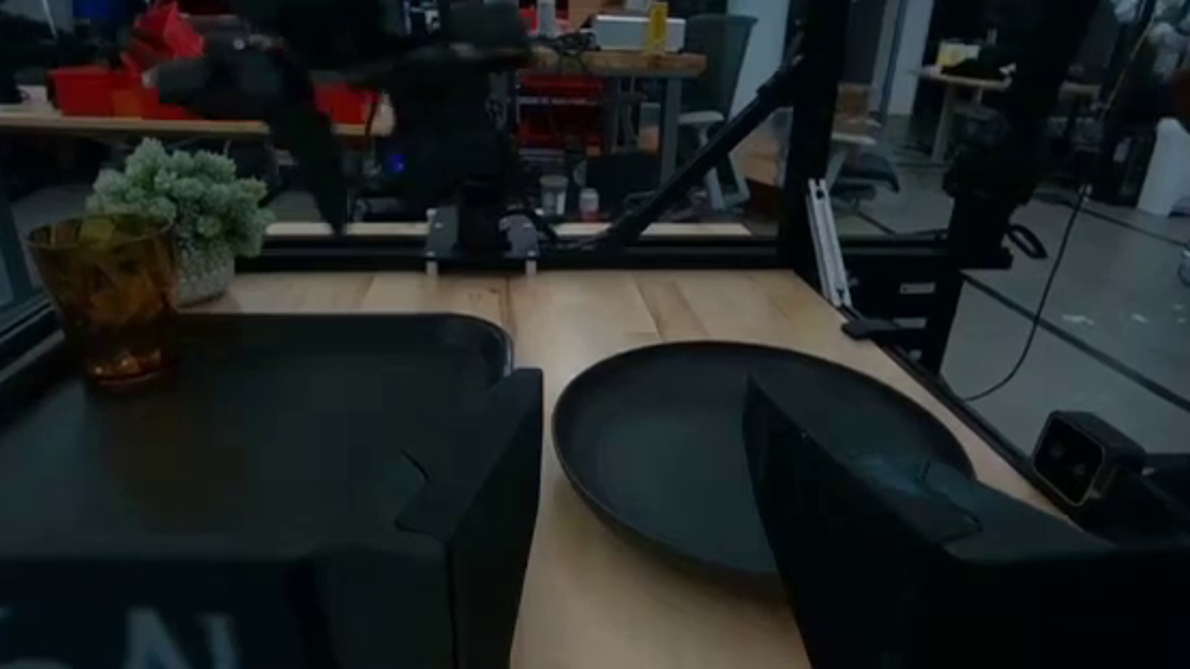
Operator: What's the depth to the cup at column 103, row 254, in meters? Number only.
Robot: 0.475
